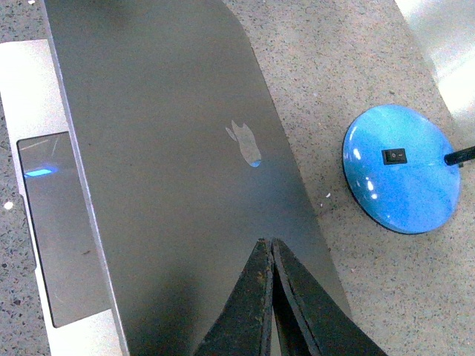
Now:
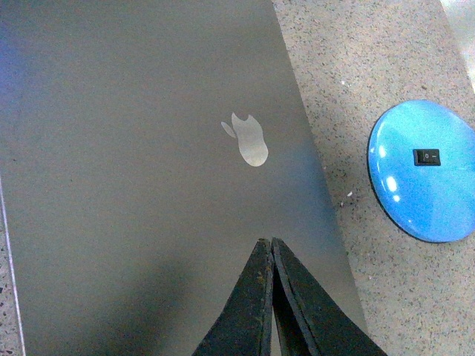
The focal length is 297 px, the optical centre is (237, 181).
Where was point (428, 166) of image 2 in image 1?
[397, 164]
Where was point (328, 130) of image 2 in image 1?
[304, 138]
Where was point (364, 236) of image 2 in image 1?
[344, 232]
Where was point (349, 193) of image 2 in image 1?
[328, 195]
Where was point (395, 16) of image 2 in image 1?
[360, 30]
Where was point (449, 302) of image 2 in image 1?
[430, 288]
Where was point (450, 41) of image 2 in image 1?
[413, 49]
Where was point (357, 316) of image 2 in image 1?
[342, 306]
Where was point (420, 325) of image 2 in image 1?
[403, 311]
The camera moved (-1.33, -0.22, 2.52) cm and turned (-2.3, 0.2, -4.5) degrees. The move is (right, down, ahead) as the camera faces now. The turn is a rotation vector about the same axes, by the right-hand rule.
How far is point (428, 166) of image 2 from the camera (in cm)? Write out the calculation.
Same point in image 1: (397, 164)
Lens distortion: small
With the camera's turn undone = (397, 164) rotated by (2.3, -0.2, 4.5) degrees = (397, 165)
Shift in x = 397 − 428 = -31 px
Pixels from centre = 397 − 237 = 160 px
Depth = (focal length × move right − pixels from centre × move ahead) ÷ shift = (297 × (-1.33) − 160 × 2.52) ÷ (-31) = (-395.01 − 403.2) ÷ (-31) = -798.21 ÷ (-31) = 25.7 cm
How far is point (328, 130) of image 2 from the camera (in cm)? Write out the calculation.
Same point in image 1: (304, 138)
Lens distortion: small
With the camera's turn undone = (304, 138) rotated by (2.3, -0.2, 4.5) degrees = (307, 131)
Shift in x = 307 − 328 = -21 px
Pixels from centre = 307 − 237 = 70 px
Depth = (focal length × move right − pixels from centre × move ahead) ÷ shift = (297 × (-1.33) − 70 × 2.52) ÷ (-21) = (-395.01 − 176.4) ÷ (-21) = -571.41 ÷ (-21) = 27.2 cm
